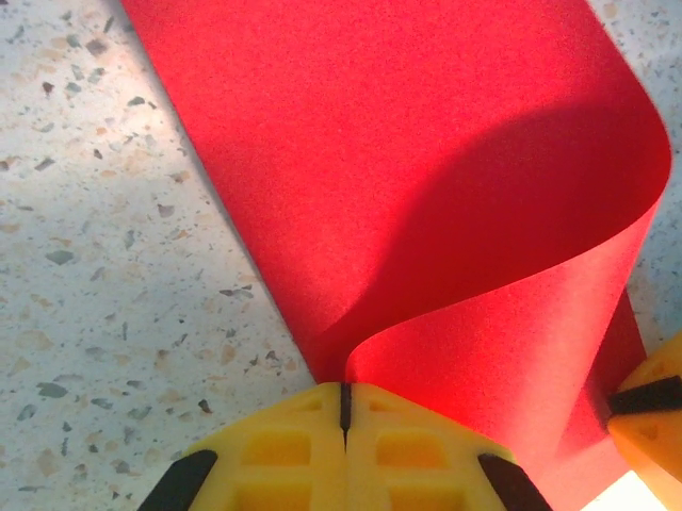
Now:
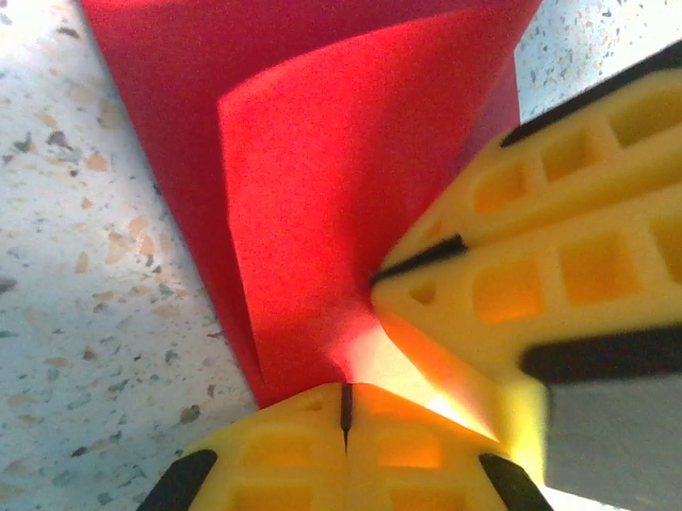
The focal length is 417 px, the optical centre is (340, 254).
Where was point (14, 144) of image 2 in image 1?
[249, 362]
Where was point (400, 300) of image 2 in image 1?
moved
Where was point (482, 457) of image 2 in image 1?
on the gripper
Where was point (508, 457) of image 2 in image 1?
on the gripper
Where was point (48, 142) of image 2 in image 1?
[266, 357]
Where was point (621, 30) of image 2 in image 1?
out of view
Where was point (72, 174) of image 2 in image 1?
[278, 374]
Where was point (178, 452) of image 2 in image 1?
on the gripper
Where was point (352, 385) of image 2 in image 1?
on the gripper
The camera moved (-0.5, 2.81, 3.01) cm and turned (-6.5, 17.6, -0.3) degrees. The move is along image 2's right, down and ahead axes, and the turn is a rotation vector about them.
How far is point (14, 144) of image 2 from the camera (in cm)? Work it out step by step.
In image 1: (249, 362)
Lens distortion: small
Without the rotation = (249, 362) rotated by (6.5, -17.6, 0.3) degrees = (104, 322)
Shift in y = 322 - 144 = 178 px
Pixels from centre = 322 - 254 = 68 px
Depth = (focal length · move down - pixels from centre · move ahead) / shift = (417 · 2.81 - 68 · 3.01) / 178 = (1171.77 - 204.68) / 178 = 967.09 / 178 = 5.4 cm
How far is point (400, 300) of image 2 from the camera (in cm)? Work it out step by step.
In image 1: it moved, so can't triangulate
Depth ≈ 7.2 cm
